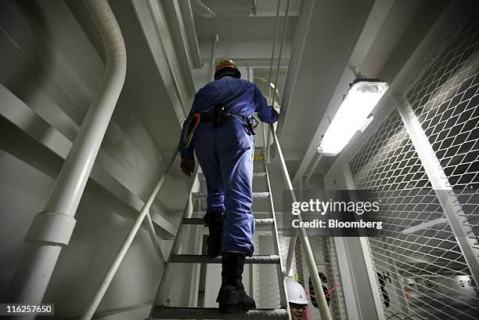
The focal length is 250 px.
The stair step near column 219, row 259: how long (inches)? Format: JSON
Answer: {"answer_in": 21.6}
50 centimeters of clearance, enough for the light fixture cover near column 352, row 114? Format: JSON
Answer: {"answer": true}
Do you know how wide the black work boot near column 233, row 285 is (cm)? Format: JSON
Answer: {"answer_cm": 9.3}
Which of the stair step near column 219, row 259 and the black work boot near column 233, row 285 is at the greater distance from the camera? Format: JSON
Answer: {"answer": "stair step"}
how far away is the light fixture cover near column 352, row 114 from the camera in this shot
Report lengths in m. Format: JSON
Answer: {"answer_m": 1.690}
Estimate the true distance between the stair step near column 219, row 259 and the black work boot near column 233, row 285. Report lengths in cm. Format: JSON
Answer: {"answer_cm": 19.4}
